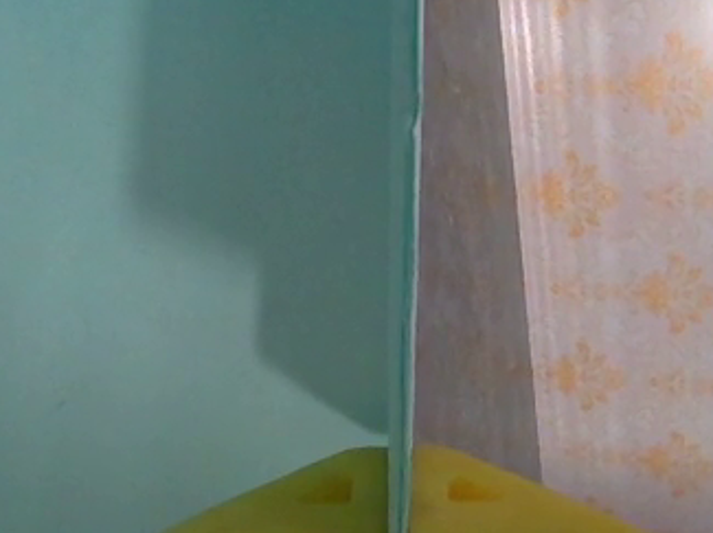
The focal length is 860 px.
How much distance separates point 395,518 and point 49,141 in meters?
0.072

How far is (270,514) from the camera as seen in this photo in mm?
78

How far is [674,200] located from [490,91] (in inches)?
5.29

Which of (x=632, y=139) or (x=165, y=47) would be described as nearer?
(x=165, y=47)

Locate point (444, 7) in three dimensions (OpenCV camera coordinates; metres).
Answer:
(0.042, -0.123, 0.396)

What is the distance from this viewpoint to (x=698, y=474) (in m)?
0.610

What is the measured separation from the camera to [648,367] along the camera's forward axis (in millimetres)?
577

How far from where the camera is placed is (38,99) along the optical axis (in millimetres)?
115

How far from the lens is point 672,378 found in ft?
1.886

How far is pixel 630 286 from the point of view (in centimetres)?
54.9

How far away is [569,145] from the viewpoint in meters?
0.513

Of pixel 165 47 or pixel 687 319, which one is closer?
pixel 165 47

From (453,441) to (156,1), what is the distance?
37.3 centimetres

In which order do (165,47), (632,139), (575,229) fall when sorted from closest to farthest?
(165,47) < (632,139) < (575,229)

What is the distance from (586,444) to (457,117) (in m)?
0.315

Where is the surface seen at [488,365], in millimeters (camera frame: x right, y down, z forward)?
(77, 56, 505)

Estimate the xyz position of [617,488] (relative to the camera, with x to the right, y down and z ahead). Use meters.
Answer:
(0.194, 0.163, 0.646)

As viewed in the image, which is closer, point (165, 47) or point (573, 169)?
point (165, 47)

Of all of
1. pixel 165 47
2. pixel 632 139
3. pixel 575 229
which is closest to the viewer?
pixel 165 47

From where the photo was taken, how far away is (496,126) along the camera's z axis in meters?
0.493

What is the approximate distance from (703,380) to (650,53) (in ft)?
0.752

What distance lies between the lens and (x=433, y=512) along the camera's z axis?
0.077 m
